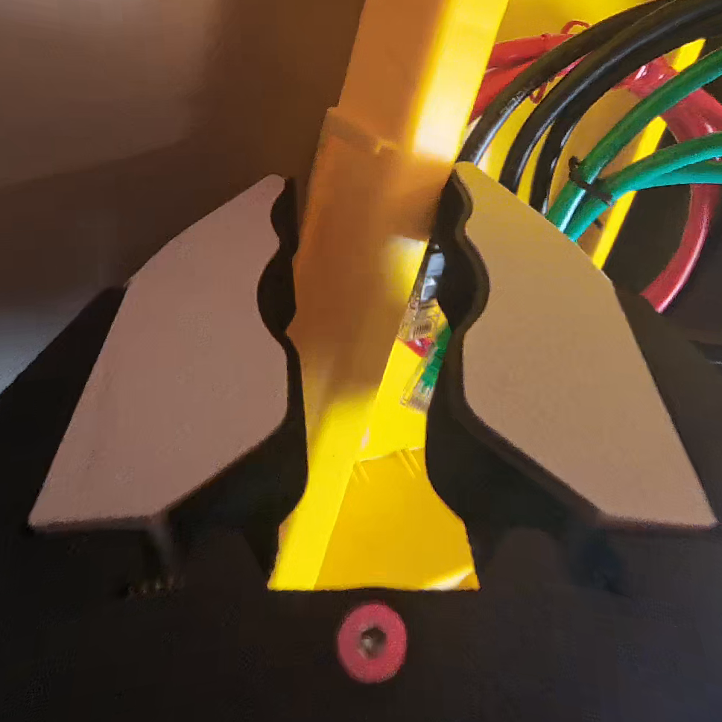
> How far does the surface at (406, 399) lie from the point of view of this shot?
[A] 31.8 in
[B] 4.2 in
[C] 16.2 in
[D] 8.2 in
D
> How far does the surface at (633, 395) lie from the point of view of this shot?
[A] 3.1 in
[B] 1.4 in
A
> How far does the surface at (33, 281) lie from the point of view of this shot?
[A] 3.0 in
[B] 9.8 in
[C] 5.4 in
C
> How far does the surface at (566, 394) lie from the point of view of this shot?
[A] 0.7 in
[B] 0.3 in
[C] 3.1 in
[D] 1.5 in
C
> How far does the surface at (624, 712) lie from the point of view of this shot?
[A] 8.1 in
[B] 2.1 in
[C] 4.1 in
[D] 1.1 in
B
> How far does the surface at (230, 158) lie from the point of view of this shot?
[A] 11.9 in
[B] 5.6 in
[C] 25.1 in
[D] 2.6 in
B
